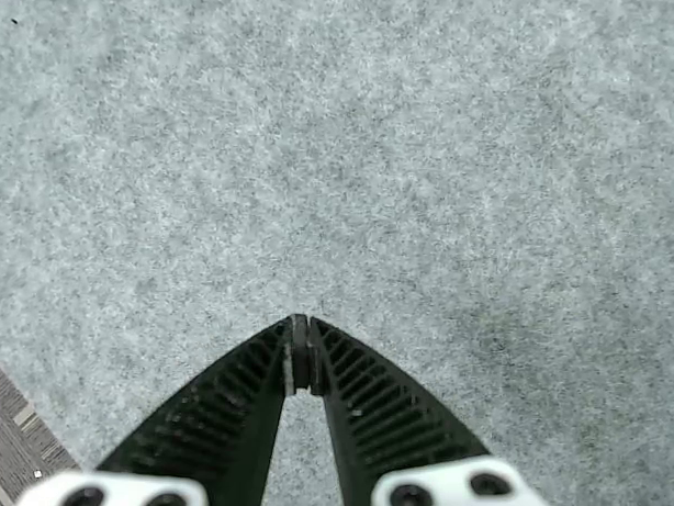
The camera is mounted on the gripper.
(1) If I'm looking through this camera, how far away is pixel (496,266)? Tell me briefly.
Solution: The camera is 19.8 cm from pixel (496,266).
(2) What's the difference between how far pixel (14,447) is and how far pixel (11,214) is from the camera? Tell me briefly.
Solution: Approximately 72.1 cm.
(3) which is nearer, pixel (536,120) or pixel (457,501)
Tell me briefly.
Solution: Pixel (457,501), I think.
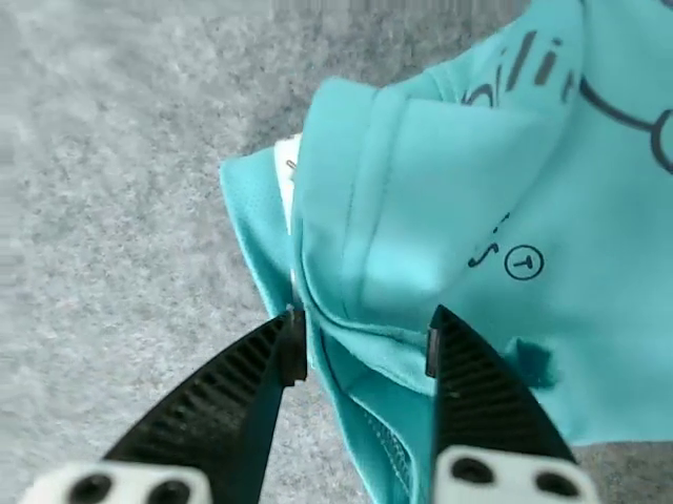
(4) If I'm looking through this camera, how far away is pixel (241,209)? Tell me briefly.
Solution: The camera is 14.4 cm from pixel (241,209).
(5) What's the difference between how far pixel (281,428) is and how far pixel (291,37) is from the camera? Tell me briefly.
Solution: Approximately 5.9 cm.
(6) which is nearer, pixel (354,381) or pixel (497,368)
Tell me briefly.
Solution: Pixel (497,368), I think.
